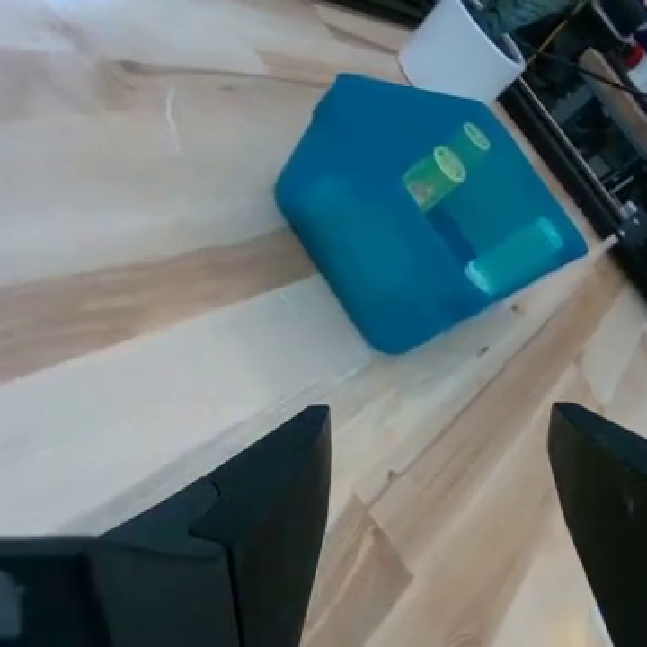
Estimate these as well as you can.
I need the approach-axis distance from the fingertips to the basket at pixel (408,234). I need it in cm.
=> 15.3cm.
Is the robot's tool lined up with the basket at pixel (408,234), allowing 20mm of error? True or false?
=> True.
